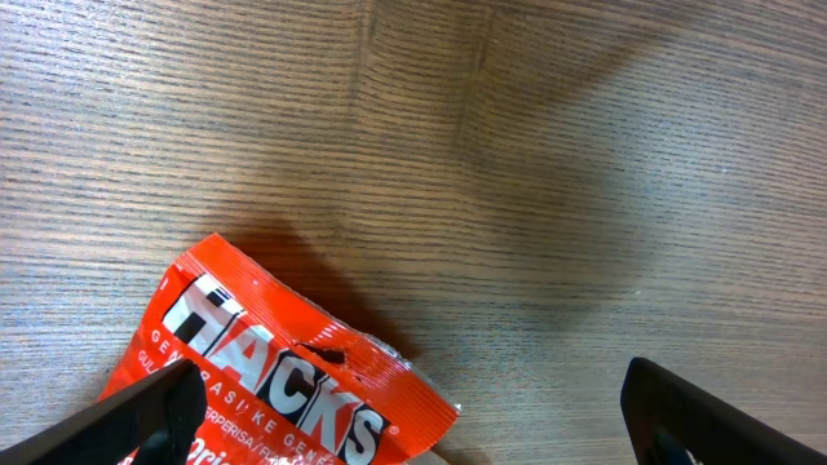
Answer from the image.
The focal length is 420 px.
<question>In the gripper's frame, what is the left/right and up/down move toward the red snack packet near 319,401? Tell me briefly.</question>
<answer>Approximately 3.0 cm to the left and 3.8 cm down.</answer>
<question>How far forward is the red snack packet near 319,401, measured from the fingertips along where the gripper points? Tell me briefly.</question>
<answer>Approx. 2.9 cm.</answer>
